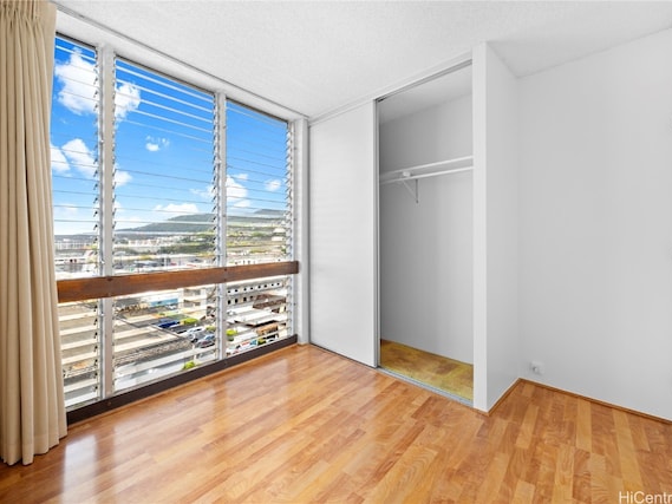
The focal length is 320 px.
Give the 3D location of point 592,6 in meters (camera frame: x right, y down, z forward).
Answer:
(1.44, -1.38, 1.78)

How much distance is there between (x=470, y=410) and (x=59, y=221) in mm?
2927

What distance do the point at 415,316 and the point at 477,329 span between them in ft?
4.04

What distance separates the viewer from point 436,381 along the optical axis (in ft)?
8.60

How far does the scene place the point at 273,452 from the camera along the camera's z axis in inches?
68.4

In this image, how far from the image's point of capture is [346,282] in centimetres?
312

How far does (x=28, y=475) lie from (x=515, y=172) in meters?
3.56

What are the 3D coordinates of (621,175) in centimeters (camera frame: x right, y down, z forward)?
(192, -52, 212)

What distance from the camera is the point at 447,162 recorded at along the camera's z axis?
260 centimetres

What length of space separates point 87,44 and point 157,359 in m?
2.25

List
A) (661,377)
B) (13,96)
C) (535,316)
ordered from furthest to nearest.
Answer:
1. (535,316)
2. (661,377)
3. (13,96)

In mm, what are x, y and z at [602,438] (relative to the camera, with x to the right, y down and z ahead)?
(1546, 1080, 1828)

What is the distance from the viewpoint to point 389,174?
3251 mm

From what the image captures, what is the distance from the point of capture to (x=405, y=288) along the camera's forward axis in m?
3.48

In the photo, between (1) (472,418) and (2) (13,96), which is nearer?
(2) (13,96)

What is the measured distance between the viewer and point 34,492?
4.77ft

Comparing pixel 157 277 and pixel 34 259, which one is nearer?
pixel 34 259

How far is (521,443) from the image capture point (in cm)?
180

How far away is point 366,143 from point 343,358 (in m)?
2.06

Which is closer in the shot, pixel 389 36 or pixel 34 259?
pixel 34 259

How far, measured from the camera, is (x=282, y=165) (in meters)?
3.38

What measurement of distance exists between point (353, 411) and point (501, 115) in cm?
236

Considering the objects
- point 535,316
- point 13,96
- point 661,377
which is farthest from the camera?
point 535,316
